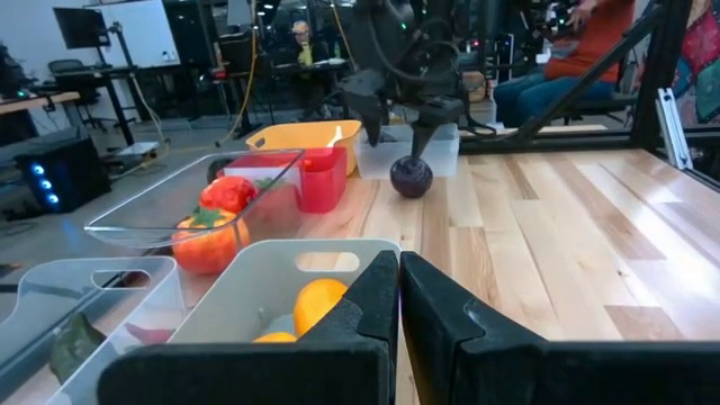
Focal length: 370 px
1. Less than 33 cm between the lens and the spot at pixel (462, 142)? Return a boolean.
false
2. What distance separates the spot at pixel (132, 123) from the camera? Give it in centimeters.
437.3 cm
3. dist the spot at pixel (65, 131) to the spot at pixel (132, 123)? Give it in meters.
1.117 m
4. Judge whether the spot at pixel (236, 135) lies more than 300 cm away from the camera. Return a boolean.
true
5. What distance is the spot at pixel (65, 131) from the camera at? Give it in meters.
3.304 m
